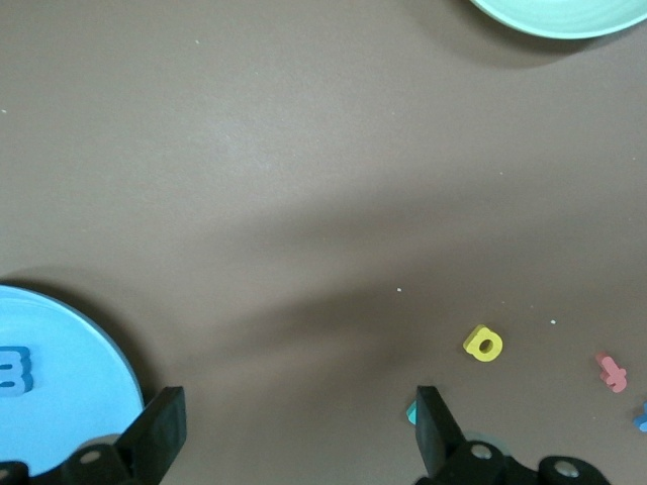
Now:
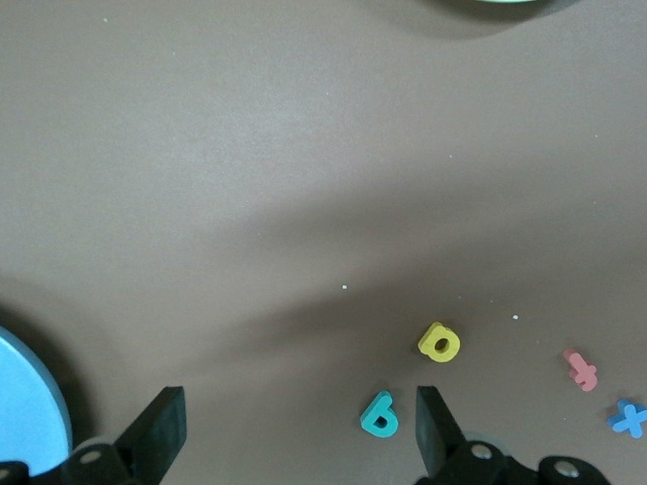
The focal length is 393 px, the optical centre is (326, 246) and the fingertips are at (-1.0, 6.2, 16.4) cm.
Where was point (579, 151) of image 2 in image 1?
[617, 171]
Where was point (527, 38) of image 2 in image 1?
[574, 69]
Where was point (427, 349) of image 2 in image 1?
[472, 348]
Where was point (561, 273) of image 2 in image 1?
[596, 282]
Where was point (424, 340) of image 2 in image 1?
[470, 340]
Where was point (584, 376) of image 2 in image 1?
[615, 378]
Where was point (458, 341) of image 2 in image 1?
[501, 342]
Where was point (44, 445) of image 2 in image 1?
[121, 413]
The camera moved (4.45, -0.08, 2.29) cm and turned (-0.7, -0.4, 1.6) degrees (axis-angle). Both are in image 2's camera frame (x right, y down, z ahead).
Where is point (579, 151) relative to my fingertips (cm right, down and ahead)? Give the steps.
Same point in image 1: (617, 171)
Lens distortion: small
Corrected for the turn = (617, 171) rotated by (0.7, 0.4, -1.6) degrees = (620, 157)
Shift in x = 620 - 579 = 41 px
Pixels from centre = 620 - 326 = 294 px
Depth = (focal length × move right - pixels from centre × move ahead) / shift = (393 × 4.45 - 294 × 2.29) / 41 = (1748.85 - 673.26) / 41 = 1075.59 / 41 = 26.2 cm
Right of the camera ≈ 17.0 cm
Down from the camera ≈ -6.5 cm
From the fingertips = (right, down, depth) - fingertips = (17.0, -6.5, 26.2) - (-1.0, 6.2, 16.4) = (18.0, -12.7, 9.8) cm
Is that point where the fingertips would close? no
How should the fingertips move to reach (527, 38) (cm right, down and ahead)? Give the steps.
Same point in image 1: (574, 69)
Lens distortion: small
Corrected for the turn = (574, 69) rotated by (0.7, 0.4, -1.6) degrees = (574, 55)
Shift in x = 574 - 527 = 47 px
Pixels from centre = 574 - 326 = 248 px
Depth = (focal length × move right - pixels from centre × move ahead) / shift = (393 × 4.45 - 248 × 2.29) / 47 = (1748.85 - 567.92) / 47 = 1180.93 / 47 = 25.1 cm
Right of the camera ≈ 13.0 cm
Down from the camera ≈ -13.5 cm
From the fingertips = (right, down, depth) - fingertips = (13.0, -13.5, 25.1) - (-1.0, 6.2, 16.4) = (14.0, -19.7, 8.7) cm
Is that point where the fingertips would close? no
